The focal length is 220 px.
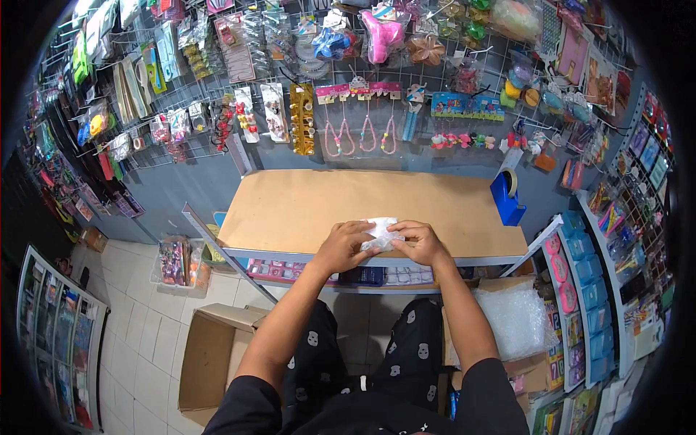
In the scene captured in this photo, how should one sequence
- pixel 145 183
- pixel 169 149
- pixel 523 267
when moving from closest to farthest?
pixel 169 149 < pixel 145 183 < pixel 523 267

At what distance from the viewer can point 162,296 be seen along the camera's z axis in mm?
1144

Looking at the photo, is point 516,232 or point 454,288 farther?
point 516,232

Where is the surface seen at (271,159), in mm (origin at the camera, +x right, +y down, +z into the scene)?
(-239, -214, 724)

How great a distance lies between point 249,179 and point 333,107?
13.70 inches

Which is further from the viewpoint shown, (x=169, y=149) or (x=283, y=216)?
(x=169, y=149)

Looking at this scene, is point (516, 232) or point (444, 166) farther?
point (444, 166)

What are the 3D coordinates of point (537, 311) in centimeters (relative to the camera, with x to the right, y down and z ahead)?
(68.8, 31.5, 50.3)

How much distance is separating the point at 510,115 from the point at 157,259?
6.682 ft

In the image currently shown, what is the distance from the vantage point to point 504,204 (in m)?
0.525

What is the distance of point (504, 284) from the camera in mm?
593

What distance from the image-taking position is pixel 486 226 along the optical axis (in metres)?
0.525

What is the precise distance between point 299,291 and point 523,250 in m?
0.605

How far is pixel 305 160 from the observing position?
703 mm

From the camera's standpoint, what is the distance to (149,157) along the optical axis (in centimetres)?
71.1

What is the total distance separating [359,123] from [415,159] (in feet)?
0.724

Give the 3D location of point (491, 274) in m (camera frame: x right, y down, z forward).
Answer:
(0.531, 0.186, 0.642)

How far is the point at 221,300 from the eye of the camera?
115.5cm

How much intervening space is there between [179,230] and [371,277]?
1290 mm

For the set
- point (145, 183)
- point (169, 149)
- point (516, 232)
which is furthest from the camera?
point (145, 183)

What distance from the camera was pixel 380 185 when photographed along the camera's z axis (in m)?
0.631

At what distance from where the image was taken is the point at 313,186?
0.648 meters

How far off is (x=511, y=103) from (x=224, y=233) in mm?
880
